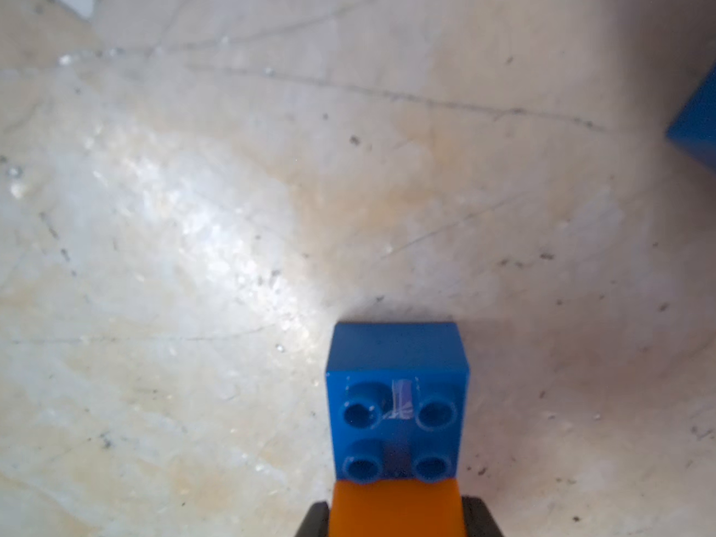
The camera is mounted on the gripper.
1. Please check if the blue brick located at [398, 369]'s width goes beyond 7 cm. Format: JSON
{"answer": false}
